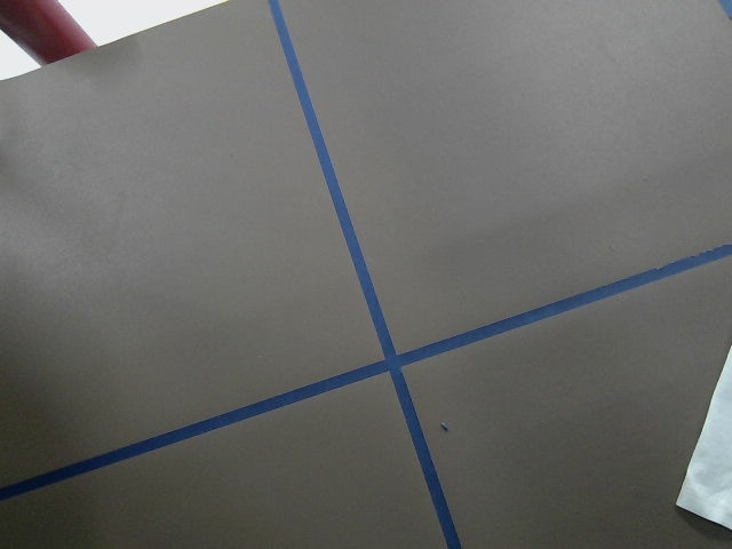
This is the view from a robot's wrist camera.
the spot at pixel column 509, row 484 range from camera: 41.1 centimetres
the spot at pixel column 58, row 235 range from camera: 49.6 centimetres
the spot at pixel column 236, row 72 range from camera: 52.0 centimetres
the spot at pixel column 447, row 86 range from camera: 49.6 centimetres
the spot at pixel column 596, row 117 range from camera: 47.6 centimetres
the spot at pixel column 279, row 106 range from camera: 50.7 centimetres
